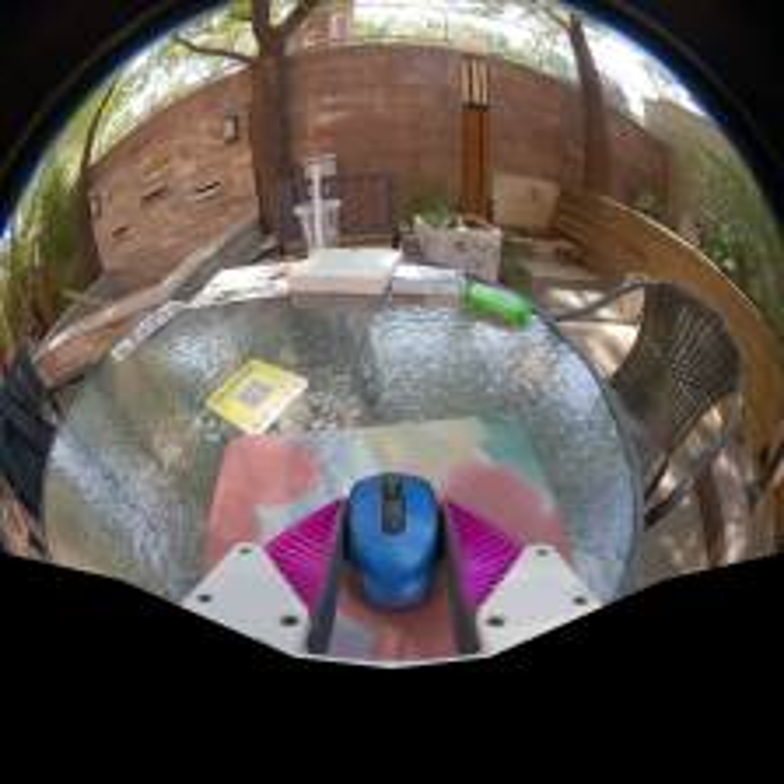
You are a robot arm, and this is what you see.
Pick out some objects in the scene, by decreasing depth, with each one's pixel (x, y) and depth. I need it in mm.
- white planter box: [474, 250], 1521 mm
- brown wooden bench: [369, 201], 981 mm
- clear plastic cup: [330, 208], 463 mm
- white box: [316, 271], 428 mm
- white box: [369, 271], 422 mm
- green plastic bottle: [502, 302], 368 mm
- yellow QR code card: [257, 393], 285 mm
- colorful mouse pad: [484, 463], 224 mm

